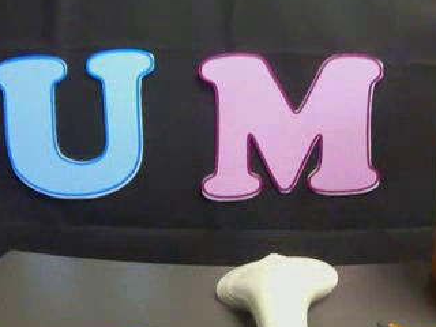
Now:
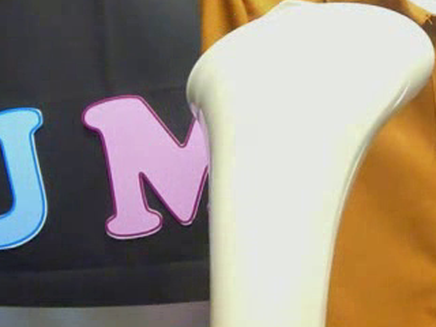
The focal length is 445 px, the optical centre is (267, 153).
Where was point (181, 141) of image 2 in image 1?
[296, 107]
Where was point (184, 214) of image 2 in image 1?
[285, 182]
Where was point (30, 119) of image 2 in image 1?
[141, 62]
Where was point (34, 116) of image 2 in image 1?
[146, 60]
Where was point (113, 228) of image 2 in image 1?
[210, 187]
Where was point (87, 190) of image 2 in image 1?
[188, 145]
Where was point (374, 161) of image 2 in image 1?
out of view
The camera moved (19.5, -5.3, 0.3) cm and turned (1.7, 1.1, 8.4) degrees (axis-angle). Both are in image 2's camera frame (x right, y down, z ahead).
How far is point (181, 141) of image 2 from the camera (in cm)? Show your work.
In image 1: (296, 107)
Lens distortion: too large to triangulate
Depth by eye ≈ 85.8 cm
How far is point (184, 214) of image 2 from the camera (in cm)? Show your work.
In image 1: (285, 182)
Lens distortion: too large to triangulate
Depth by eye ≈ 87.0 cm
